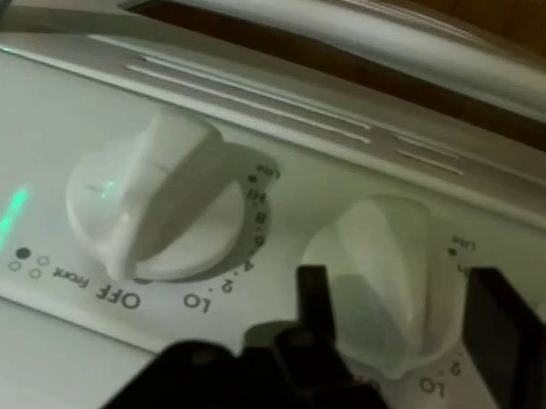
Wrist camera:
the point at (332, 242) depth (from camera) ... 0.189 m
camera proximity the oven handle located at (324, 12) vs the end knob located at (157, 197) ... the end knob
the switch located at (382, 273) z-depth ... 0.177 m
